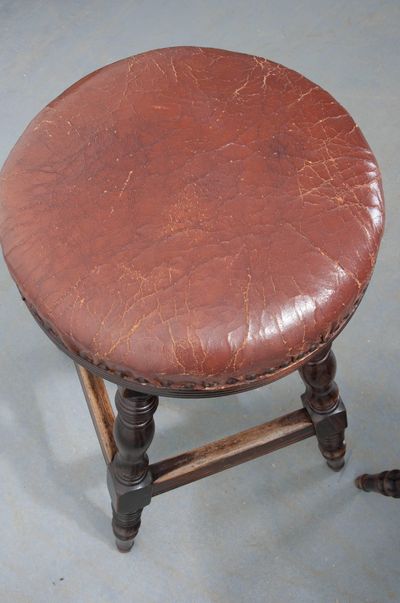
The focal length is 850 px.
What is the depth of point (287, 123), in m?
0.842
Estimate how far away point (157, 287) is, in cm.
75.9
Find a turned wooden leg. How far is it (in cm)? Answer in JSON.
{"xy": [131, 463], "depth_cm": 94.9}
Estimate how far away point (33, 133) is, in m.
0.855
